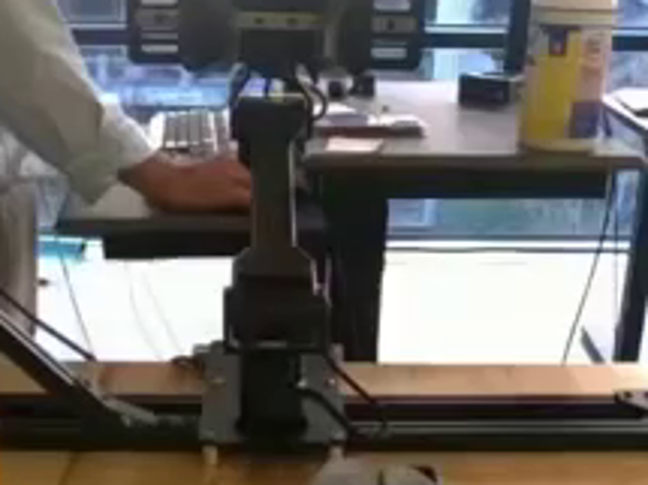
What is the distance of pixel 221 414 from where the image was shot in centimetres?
88.1

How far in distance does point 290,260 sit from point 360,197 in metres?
0.537

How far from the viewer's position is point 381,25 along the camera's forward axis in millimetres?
635

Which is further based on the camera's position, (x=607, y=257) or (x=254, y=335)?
(x=607, y=257)

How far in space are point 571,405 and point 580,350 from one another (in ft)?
7.546

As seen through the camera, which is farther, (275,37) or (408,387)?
(408,387)

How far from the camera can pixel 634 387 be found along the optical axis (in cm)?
100.0

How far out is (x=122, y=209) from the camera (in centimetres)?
137.9

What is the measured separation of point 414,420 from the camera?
3.023ft

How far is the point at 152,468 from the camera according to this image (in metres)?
0.808

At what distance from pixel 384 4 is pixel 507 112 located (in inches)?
42.38

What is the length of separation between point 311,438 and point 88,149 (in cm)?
53.4

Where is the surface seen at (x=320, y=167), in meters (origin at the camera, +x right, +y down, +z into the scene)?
(-0.005, -0.097, 1.320)

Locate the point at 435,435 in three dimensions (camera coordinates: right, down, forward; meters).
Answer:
(0.100, 0.175, 0.879)

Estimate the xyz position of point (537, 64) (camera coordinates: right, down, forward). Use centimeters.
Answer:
(29.9, -24.7, 142.0)

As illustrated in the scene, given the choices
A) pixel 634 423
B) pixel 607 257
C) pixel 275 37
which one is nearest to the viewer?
pixel 275 37

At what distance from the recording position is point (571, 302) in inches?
141.00

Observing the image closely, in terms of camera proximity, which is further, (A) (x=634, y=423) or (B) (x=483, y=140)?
(B) (x=483, y=140)

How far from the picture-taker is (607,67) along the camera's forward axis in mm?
1414

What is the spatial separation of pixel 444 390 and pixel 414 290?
264.8cm

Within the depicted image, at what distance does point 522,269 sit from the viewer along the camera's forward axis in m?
3.897

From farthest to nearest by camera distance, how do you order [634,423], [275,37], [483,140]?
[483,140], [634,423], [275,37]

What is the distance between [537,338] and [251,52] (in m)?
2.748
